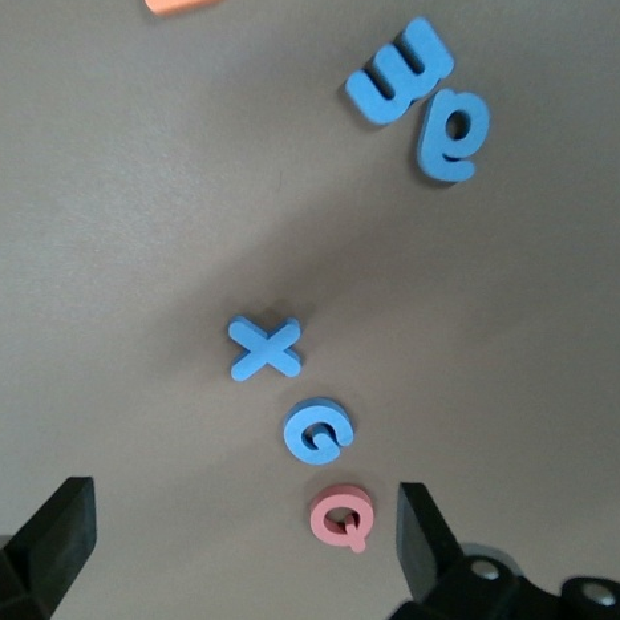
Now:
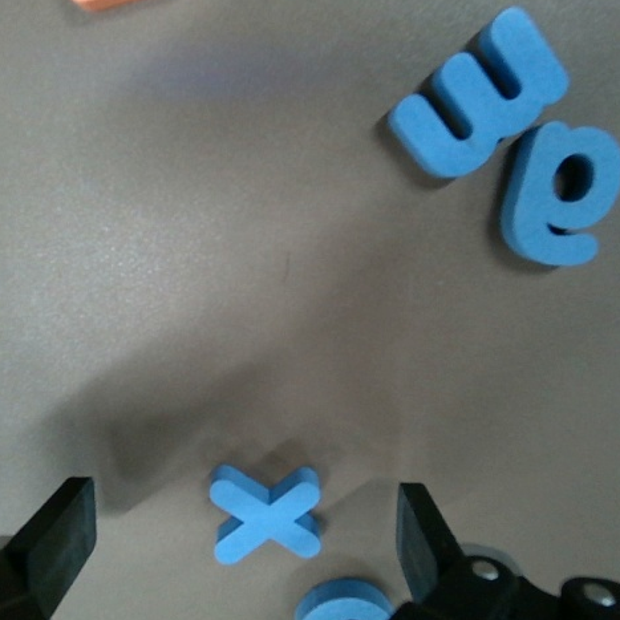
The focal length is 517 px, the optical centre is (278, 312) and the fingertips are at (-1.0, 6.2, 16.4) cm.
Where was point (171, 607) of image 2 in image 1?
[202, 415]
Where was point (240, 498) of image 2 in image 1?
[249, 335]
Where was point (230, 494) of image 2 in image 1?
[242, 332]
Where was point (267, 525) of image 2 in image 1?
[265, 353]
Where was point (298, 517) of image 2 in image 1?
[285, 348]
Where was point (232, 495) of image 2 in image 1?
[243, 333]
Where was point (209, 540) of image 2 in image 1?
[227, 366]
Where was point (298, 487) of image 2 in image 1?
[286, 327]
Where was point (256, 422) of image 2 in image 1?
[260, 287]
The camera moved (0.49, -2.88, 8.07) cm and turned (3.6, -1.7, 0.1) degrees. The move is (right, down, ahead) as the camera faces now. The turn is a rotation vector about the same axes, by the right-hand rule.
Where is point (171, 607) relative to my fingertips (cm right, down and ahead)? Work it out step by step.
In image 1: (202, 415)
Lens distortion: small
Without the rotation = (202, 415) rotated by (-3.6, 1.7, -0.1) degrees = (217, 449)
Disparity in y = 449 − 607 = -158 px
Pixels from centre = 449 − 312 = 137 px
Depth = (focal length × move down − pixels from centre × move ahead) ÷ disparity = (517 × (-2.88) − 137 × 8.07) ÷ (-158) = (-1488.96 − 1105.59) ÷ (-158) = -2594.55 ÷ (-158) = 16.4 cm
Right of the camera = (x − centre x) × depth ÷ focal length = (171 − 278) × 16.4 ÷ 517 = -3.4 cm
Down from the camera = (y − centre y) × depth ÷ focal length = (607 − 312) × 16.4 ÷ 517 = 9.4 cm
From the fingertips = (right, down, depth) − fingertips = (-3.4, 9.4, 16.4) − (-1.0, 6.2, 16.4) = (-2.4, 3.2, 0.0) cm
Between the fingers? no
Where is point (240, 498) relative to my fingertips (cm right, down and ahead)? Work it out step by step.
In image 1: (249, 335)
Lens distortion: small
Without the rotation = (249, 335) rotated by (-3.6, 1.7, -0.1) degrees = (264, 368)
Disparity in y = 368 − 498 = -130 px
Pixels from centre = 368 − 312 = 56 px
Depth = (focal length × move down − pixels from centre × move ahead) ÷ disparity = (517 × (-2.88) − 56 × 8.07) ÷ (-130) = (-1488.96 − 451.92) ÷ (-130) = -1940.88 ÷ (-130) = 14.9 cm
Right of the camera = (x − centre x) × depth ÷ focal length = (240 − 278) × 14.9 ÷ 517 = -1.1 cm
Down from the camera = (y − centre y) × depth ÷ focal length = (498 − 312) × 14.9 ÷ 517 = 5.4 cm
From the fingertips = (right, down, depth) − fingertips = (-1.1, 5.4, 14.9) − (-1.0, 6.2, 16.4) = (-0.1, -0.8, -1.5) cm
Between the fingers? yes
